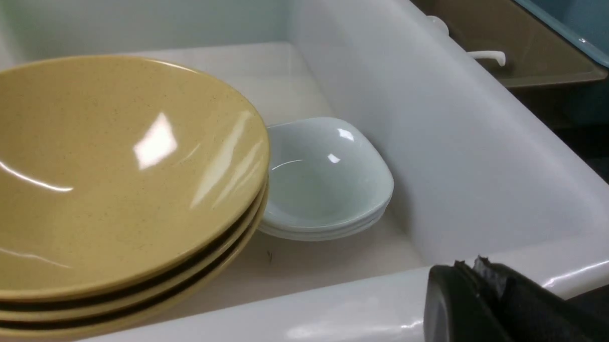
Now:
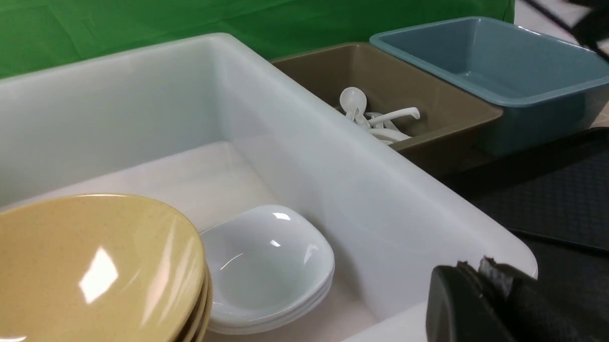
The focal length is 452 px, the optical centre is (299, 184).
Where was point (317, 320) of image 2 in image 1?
[359, 244]
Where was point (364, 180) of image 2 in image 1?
[457, 110]
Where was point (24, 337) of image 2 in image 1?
[69, 188]
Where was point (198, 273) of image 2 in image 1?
[262, 165]
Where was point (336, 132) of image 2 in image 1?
[436, 51]
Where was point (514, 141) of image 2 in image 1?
[601, 112]
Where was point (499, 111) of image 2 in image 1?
[603, 73]
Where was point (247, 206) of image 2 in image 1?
[302, 115]
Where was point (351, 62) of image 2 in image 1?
out of view
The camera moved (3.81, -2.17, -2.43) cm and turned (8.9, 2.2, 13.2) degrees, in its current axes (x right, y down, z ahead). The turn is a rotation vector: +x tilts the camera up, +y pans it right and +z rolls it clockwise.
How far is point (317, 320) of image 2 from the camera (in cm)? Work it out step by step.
Match in image 1: (359, 244)
Lens distortion: small
Without the rotation = (359, 244) rotated by (-8.9, -2.2, -13.2) degrees = (364, 302)
Parallax in x = 364 - 317 = 47 px
Pixels from centre = 364 - 299 = 65 px
Depth = (focal length * move right - pixels from centre * move ahead) / parallax = (452 * 3.81 - 65 * (-2.43)) / 47 = (1722.12 - (-157.95)) / 47 = 1880.07 / 47 = 40.0 cm
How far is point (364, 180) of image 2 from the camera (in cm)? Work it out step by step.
Match in image 1: (457, 110)
Lens distortion: small
Without the rotation = (457, 110) rotated by (-8.9, -2.2, -13.2) degrees = (423, 150)
Parallax in x = 423 - 364 = 59 px
Pixels from centre = 423 - 299 = 124 px
Depth = (focal length * move right - pixels from centre * move ahead) / parallax = (452 * 3.81 - 124 * (-2.43)) / 59 = (1722.12 - (-301.32)) / 59 = 2023.44 / 59 = 34.3 cm
